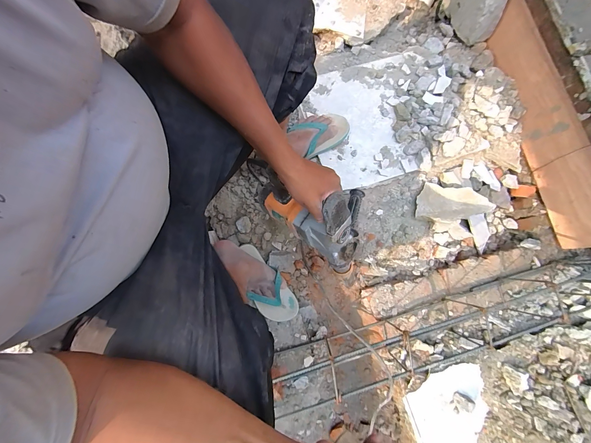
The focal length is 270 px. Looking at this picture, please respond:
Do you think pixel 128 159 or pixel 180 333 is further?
pixel 180 333

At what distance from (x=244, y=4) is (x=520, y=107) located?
3.225 feet

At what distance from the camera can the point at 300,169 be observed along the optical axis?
44.1cm

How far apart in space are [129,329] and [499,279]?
0.983 m

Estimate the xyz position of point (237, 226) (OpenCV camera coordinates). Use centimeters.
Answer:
(-17.4, 1.6, 78.8)

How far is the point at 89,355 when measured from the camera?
297 millimetres

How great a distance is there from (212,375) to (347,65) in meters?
0.940

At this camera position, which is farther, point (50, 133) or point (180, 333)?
point (180, 333)

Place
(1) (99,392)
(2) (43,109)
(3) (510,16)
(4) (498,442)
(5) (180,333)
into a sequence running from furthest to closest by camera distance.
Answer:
(3) (510,16)
(4) (498,442)
(5) (180,333)
(1) (99,392)
(2) (43,109)

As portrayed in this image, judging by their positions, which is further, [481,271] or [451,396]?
[481,271]

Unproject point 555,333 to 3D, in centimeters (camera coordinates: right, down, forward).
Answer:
(75.3, 32.4, 76.9)

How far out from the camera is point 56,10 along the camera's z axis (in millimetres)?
182

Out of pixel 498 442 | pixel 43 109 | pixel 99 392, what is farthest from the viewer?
pixel 498 442

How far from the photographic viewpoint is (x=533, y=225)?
36.06 inches

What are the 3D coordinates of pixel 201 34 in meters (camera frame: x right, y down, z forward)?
(-0.108, -0.216, 0.305)

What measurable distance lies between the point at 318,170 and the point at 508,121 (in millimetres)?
848

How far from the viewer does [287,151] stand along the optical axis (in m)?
0.421

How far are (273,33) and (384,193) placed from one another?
0.592 meters

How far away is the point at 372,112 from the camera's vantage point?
859mm

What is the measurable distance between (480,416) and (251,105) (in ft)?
3.136

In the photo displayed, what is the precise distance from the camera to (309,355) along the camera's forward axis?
0.770 m

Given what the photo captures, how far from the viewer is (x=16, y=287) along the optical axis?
182 mm

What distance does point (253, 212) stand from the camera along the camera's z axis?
81.7 centimetres
